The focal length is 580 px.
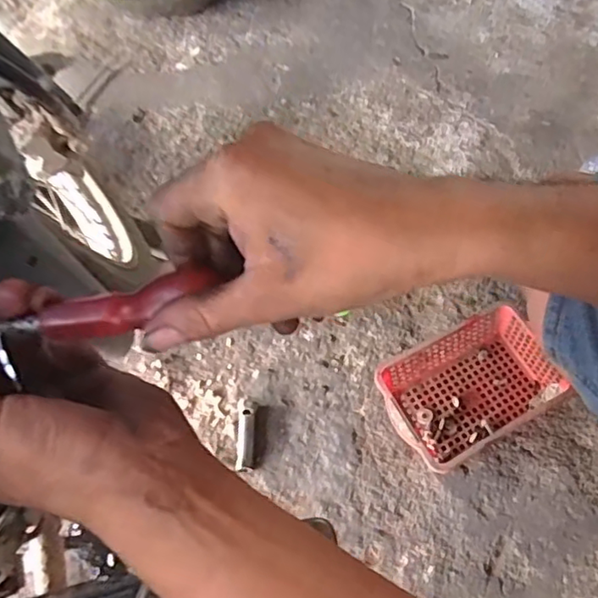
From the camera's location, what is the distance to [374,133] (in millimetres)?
1045

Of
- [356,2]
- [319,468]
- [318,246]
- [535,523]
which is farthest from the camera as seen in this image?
[356,2]

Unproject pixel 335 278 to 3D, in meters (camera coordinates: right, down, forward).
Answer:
(0.018, -0.008, 0.249)

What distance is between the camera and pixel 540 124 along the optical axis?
1.004 metres

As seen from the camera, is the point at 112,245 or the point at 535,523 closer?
the point at 535,523

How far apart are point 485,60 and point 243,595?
3.616ft

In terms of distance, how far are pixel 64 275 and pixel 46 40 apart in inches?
38.60

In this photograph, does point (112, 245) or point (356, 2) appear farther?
point (356, 2)

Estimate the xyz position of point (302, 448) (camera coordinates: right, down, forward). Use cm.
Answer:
(1.3, 20.2, 78.1)

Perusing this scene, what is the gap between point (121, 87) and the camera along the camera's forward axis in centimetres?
120.7

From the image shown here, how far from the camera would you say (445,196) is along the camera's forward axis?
0.822 feet

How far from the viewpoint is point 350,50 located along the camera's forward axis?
1174mm

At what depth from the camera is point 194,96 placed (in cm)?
115.5

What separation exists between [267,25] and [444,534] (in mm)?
1027

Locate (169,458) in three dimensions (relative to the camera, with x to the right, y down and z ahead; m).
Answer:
(-0.059, 0.079, 0.299)

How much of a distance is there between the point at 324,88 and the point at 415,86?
174 mm

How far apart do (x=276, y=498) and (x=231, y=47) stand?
0.884m

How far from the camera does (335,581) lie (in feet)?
0.896

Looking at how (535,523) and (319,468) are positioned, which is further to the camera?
(319,468)

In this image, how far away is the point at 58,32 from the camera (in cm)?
131.6

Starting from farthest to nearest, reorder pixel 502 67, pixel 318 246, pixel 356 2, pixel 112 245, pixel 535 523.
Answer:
pixel 356 2 > pixel 502 67 > pixel 112 245 > pixel 535 523 > pixel 318 246

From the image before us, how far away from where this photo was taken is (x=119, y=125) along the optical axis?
1153mm

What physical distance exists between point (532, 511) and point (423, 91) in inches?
30.76
